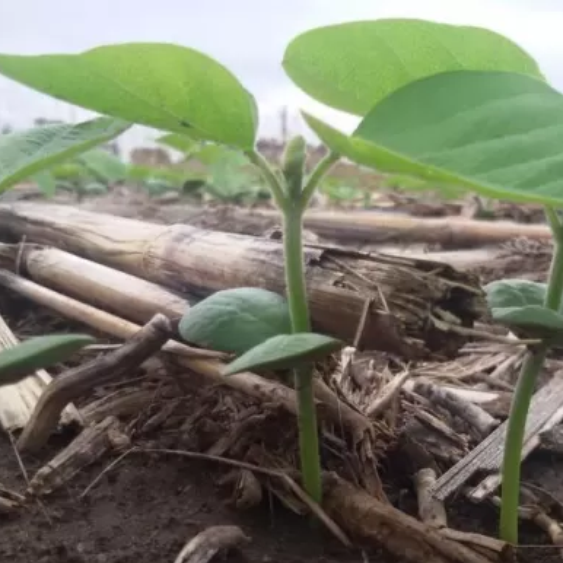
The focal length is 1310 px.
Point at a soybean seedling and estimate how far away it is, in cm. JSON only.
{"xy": [222, 126], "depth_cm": 19.4}
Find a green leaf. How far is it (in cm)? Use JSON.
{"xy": [486, 139], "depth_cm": 17.0}
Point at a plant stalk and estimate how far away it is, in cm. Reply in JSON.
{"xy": [528, 387], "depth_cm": 22.1}
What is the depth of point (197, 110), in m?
0.192
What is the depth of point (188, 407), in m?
0.264
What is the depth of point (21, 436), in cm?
25.7
